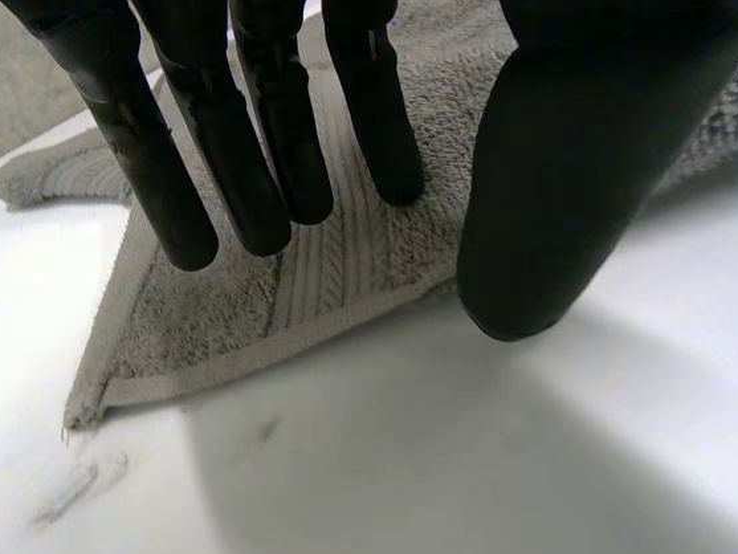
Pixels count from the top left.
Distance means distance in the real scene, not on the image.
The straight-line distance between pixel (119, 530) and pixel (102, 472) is 20 millimeters.
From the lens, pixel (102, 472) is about 123 millimeters away.
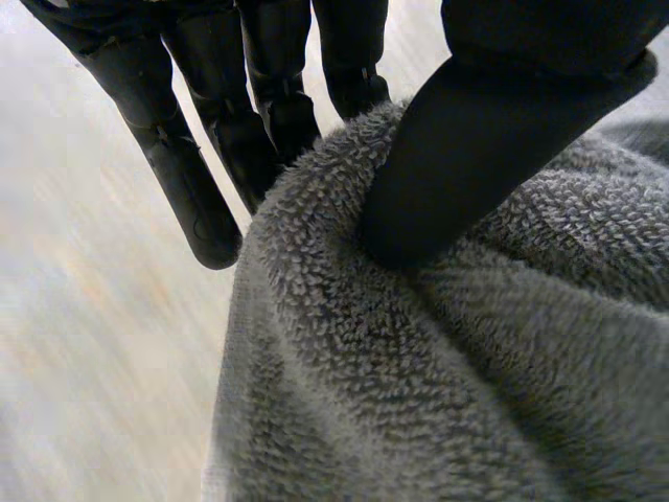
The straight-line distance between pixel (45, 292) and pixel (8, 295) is 36 millimeters.
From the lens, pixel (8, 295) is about 451 millimeters away.
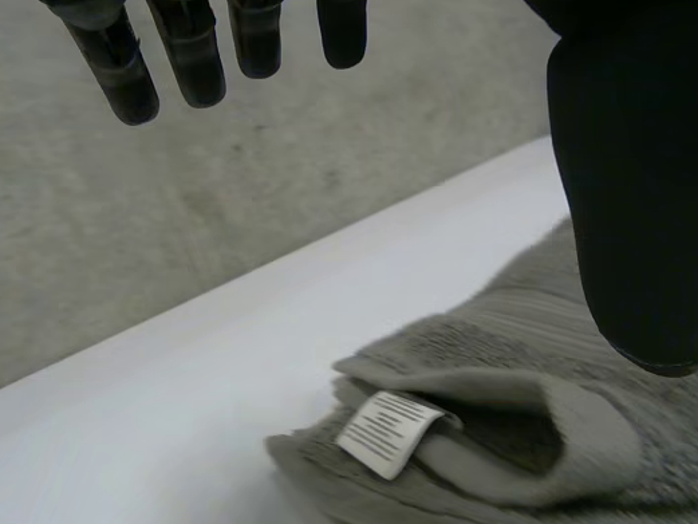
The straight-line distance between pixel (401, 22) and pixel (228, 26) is 270 millimeters.
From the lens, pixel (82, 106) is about 574 millimeters away.
